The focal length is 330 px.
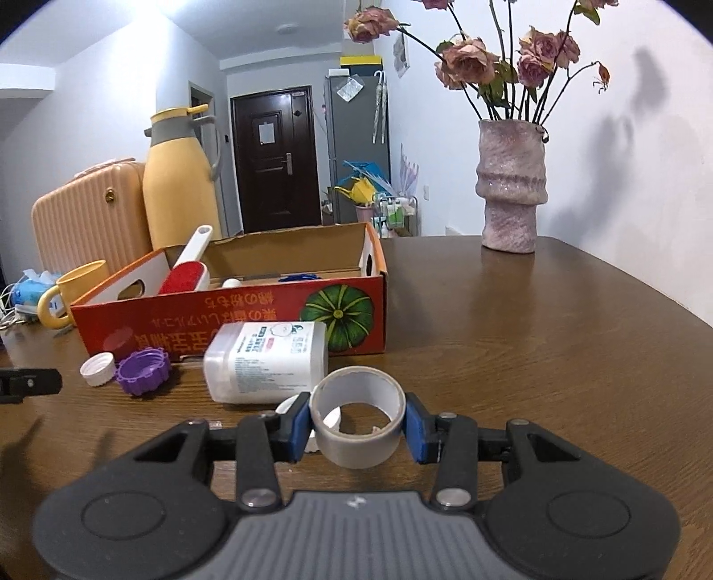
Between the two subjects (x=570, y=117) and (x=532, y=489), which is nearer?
(x=532, y=489)

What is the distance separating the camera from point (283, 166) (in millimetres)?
4258

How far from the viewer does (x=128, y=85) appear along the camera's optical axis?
5.879 feet

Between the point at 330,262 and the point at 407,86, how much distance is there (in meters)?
2.054

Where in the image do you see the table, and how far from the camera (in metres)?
[535, 357], 0.261 metres

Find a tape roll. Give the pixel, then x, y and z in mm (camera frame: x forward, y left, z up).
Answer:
(358, 417), at (216, 0, -64)

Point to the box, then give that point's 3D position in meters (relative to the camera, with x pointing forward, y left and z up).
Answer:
(231, 316), at (0.260, 0.104, 0.004)

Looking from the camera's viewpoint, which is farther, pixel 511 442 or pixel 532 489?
pixel 511 442

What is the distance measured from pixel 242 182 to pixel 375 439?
4.961 metres

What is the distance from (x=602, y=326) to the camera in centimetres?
29.7

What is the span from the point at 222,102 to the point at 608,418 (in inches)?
198.24

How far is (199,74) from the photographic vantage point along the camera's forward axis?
271.0 cm

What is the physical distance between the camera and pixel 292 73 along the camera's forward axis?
3629 mm

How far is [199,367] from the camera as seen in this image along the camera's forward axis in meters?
0.273

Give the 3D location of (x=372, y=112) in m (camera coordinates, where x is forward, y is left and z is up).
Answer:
(2.606, -0.132, 1.919)

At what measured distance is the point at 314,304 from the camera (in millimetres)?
257

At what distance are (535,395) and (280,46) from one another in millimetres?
4900

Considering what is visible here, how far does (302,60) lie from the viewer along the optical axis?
3529mm

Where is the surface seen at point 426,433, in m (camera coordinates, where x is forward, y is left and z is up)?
(0.098, -0.021, -0.035)
